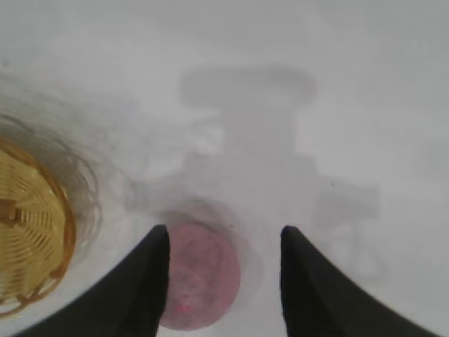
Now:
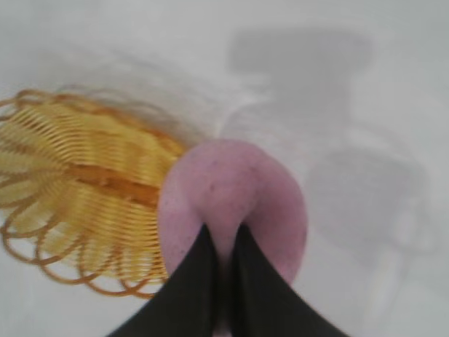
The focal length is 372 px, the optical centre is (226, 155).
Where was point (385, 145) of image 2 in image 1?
[232, 141]
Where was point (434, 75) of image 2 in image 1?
[263, 71]
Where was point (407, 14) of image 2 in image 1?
[231, 18]
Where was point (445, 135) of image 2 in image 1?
[282, 126]
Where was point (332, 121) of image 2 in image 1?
[182, 123]
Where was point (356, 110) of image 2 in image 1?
[201, 110]
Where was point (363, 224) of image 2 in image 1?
[225, 220]
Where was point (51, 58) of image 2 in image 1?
out of view
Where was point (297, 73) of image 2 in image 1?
[142, 80]
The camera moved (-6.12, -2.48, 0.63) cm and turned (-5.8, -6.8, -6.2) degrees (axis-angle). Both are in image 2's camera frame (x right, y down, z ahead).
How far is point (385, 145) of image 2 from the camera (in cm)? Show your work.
In image 1: (232, 141)
Lens distortion: small
Without the rotation = (232, 141) rotated by (5.8, 6.8, 6.2) degrees = (280, 106)
Shift in x = 280 - 385 = -105 px
Pixels from centre = 280 - 226 = 54 px
Depth = (focal length · move right - pixels from centre · move ahead) / shift = (372 · (-6.12) - 54 · 0.63) / (-105) = (-2276.64 - 34.02) / (-105) = -2310.66 / (-105) = 22.0 cm
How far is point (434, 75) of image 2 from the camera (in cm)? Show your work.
In image 1: (263, 71)
Lens distortion: small
Without the rotation = (263, 71) rotated by (5.8, 6.8, 6.2) degrees = (322, 35)
Shift in x = 322 - 434 = -112 px
Pixels from centre = 322 - 226 = 96 px
Depth = (focal length · move right - pixels from centre · move ahead) / shift = (372 · (-6.12) - 96 · 0.63) / (-112) = (-2276.64 - 60.48) / (-112) = -2337.12 / (-112) = 20.9 cm
